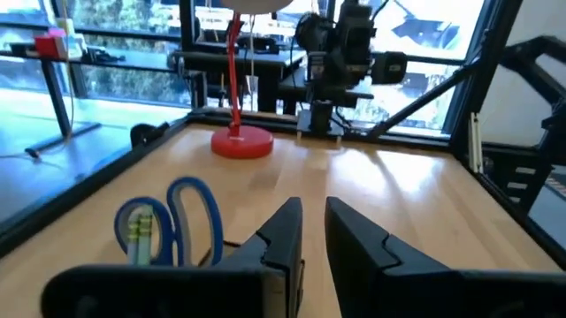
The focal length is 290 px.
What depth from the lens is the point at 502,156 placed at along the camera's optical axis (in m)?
0.732

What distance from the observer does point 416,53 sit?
3003 mm

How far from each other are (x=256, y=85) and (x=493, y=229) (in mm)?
847

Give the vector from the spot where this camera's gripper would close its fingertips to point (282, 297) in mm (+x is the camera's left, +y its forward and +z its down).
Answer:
(11, -56, 7)

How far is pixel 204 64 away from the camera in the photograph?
1090mm

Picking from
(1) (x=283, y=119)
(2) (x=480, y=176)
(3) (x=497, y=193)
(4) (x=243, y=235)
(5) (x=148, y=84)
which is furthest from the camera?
(5) (x=148, y=84)

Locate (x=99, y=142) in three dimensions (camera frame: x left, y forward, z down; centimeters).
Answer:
(164.1, 250.6, -16.7)

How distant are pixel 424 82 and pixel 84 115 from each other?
3.727 m

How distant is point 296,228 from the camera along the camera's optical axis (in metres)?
0.079

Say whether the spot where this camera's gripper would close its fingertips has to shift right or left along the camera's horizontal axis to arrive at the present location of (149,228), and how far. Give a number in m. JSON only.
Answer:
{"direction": "left", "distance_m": 0.103}

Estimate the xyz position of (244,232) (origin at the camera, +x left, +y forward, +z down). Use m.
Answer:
(0.059, 0.414, 0.103)

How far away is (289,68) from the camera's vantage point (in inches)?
43.83

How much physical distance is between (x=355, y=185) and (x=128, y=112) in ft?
10.961

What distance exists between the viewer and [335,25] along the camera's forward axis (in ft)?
1.974

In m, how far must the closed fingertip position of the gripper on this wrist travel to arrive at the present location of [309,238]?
0.318

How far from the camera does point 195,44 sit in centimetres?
113.4

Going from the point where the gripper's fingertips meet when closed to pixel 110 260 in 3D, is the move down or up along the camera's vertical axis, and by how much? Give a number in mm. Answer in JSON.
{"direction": "down", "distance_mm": 101}

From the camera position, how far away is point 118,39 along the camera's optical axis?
9.982ft

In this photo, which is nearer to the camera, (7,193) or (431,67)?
(7,193)

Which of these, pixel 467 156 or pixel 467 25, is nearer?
pixel 467 156

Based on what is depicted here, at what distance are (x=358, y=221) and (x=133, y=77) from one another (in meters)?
3.689

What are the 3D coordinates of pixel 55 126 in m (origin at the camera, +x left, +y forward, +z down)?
(2.226, 2.739, -0.337)

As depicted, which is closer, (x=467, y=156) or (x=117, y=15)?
(x=467, y=156)

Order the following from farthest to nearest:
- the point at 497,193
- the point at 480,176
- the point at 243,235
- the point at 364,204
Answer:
the point at 480,176 > the point at 497,193 > the point at 364,204 > the point at 243,235

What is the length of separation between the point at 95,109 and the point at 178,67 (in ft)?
8.859

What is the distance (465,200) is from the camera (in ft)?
1.795

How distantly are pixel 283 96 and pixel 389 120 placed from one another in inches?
17.76
